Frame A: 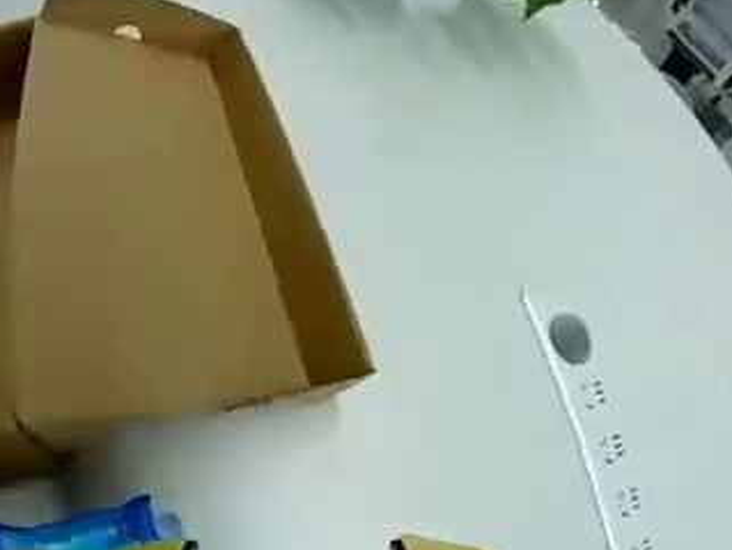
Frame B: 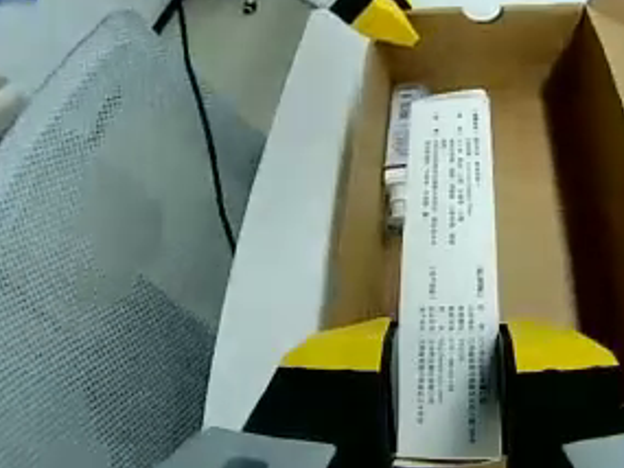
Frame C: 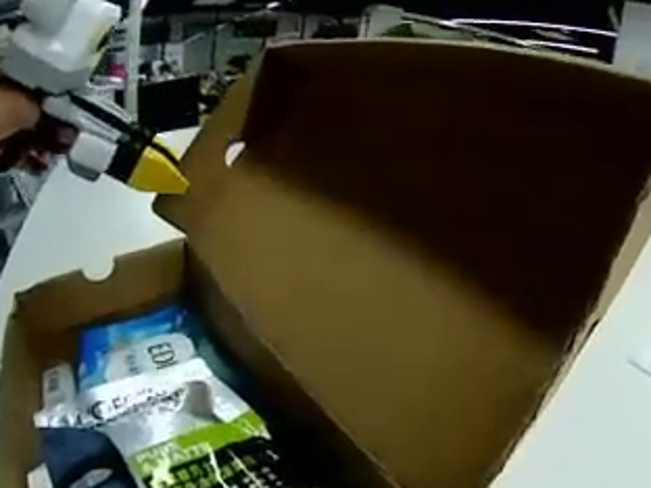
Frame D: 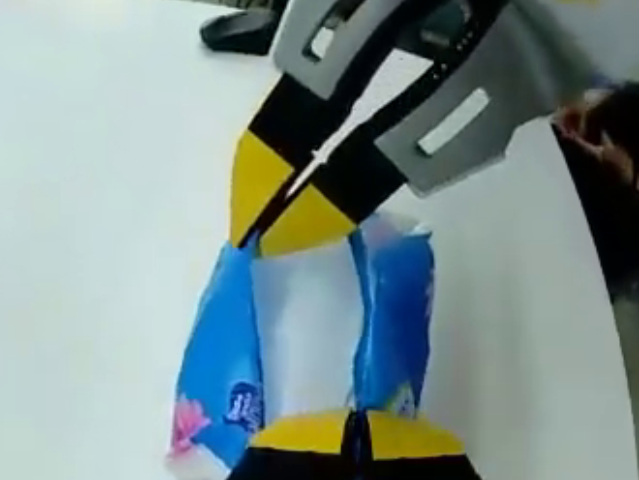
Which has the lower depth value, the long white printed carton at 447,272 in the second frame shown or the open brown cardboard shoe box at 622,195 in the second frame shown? long white printed carton
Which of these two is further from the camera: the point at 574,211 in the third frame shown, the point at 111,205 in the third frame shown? point at 111,205 in the third frame shown
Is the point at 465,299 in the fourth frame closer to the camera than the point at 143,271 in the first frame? no
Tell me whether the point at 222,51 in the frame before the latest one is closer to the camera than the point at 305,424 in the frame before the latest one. no
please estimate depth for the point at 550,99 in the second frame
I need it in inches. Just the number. 12.5
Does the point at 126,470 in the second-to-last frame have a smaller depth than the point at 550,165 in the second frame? yes
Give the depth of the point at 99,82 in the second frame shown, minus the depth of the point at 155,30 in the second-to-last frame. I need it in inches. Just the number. -211.4
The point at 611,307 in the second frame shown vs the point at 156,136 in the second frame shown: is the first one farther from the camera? no
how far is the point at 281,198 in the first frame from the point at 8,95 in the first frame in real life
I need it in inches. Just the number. 9.6
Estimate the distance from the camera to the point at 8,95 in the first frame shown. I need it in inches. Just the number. 11.2
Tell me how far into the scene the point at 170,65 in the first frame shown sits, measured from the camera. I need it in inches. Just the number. 12.5
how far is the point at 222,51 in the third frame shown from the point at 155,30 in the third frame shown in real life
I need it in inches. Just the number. 44.6
